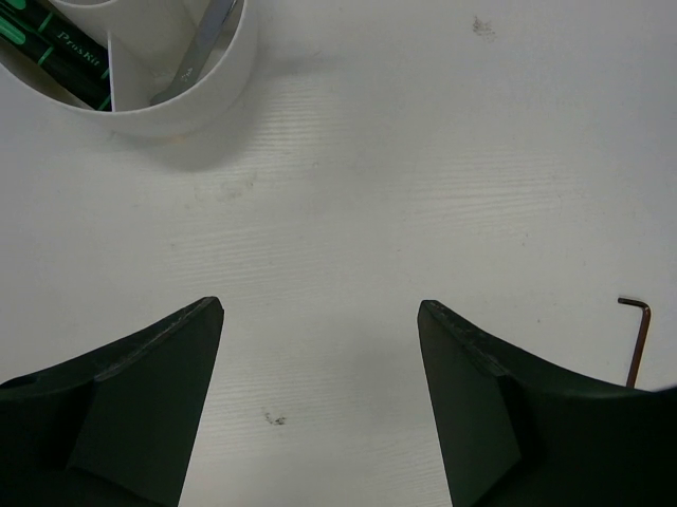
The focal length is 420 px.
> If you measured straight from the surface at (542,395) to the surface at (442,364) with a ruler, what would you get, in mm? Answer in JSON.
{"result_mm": 56}
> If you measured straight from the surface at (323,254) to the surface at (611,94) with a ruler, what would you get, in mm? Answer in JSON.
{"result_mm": 273}
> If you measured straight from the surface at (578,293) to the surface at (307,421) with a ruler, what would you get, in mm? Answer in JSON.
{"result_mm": 253}
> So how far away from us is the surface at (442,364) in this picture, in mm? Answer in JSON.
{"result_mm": 118}
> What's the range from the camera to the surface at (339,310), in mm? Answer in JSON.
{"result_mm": 332}
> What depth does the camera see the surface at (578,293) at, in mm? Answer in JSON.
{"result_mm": 350}
